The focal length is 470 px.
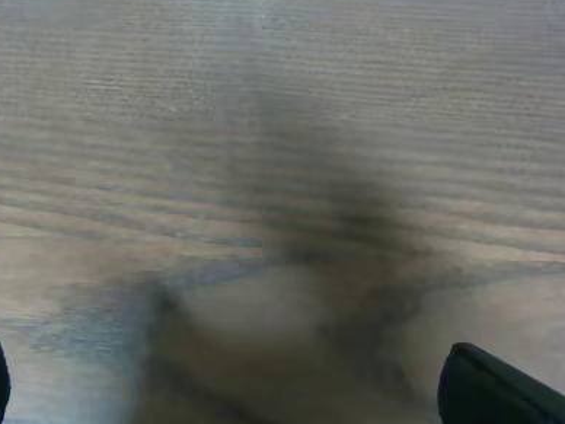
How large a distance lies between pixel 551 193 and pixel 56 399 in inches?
8.26

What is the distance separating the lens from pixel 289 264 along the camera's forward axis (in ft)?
0.61

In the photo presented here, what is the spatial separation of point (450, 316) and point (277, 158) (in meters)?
0.09

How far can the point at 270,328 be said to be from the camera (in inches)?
6.91

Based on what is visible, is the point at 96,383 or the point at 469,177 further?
the point at 469,177

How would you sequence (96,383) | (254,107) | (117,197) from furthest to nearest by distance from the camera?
(254,107) > (117,197) > (96,383)

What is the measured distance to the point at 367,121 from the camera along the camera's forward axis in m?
0.22

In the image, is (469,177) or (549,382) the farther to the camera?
(469,177)

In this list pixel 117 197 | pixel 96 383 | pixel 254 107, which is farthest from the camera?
pixel 254 107

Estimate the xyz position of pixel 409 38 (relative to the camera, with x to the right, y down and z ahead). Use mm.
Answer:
(62, -86, 241)

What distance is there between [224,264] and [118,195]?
5.4 cm

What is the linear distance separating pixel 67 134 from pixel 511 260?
0.19 meters

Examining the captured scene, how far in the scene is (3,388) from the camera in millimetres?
91

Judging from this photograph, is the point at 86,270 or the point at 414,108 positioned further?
the point at 414,108

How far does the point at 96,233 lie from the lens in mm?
183

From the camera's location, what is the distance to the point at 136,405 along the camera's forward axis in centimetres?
15.9

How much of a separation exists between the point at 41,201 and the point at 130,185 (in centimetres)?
3.8

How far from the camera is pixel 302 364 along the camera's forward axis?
6.75 inches

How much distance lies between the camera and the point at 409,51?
0.24 m

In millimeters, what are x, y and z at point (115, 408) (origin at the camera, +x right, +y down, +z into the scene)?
(-58, 68, 158)

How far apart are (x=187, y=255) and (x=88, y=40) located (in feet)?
0.41

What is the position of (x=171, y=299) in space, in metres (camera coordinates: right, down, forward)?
(-0.042, 0.033, 0.176)

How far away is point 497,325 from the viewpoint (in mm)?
185
